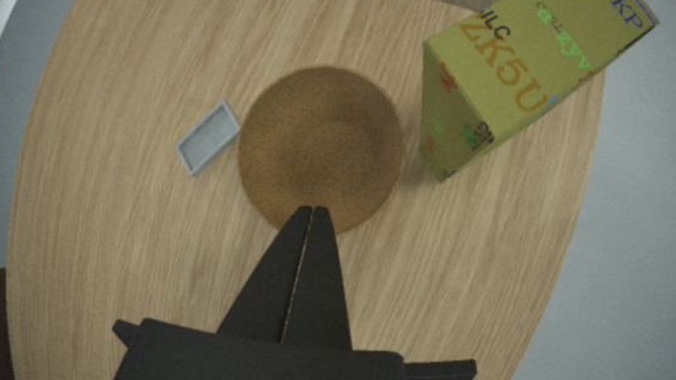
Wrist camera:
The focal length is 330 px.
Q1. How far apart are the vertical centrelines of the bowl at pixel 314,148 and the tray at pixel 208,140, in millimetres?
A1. 127

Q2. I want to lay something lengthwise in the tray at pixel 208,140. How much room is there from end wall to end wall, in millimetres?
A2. 63

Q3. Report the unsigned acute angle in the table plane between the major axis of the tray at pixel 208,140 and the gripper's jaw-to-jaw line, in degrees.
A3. 39

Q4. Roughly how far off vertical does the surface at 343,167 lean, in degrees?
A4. 90

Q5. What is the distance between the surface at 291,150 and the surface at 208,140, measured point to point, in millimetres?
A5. 93

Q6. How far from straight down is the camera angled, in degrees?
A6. 14

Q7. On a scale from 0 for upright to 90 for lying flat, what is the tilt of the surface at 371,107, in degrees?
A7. 26

